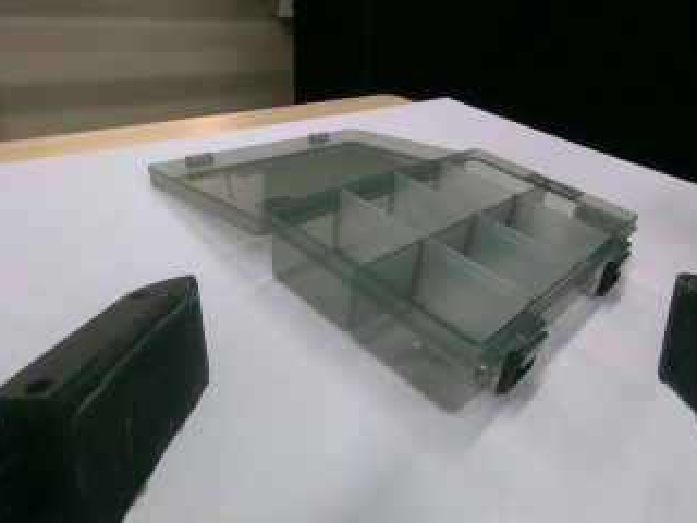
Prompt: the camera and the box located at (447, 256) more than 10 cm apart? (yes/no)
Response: Yes.

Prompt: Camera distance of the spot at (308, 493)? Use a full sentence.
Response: Measured from the camera, the spot at (308, 493) is 16.0 cm away.

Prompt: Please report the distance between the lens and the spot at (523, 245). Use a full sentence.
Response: The z-distance from the camera to the spot at (523, 245) is 24.5 cm.

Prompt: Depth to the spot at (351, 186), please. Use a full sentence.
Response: Along the camera's viewing axis, the spot at (351, 186) is 27.1 cm out.

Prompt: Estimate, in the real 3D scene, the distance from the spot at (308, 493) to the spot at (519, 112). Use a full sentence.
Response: The distance of the spot at (308, 493) from the spot at (519, 112) is about 95.9 cm.

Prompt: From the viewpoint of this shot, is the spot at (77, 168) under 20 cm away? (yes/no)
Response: No.

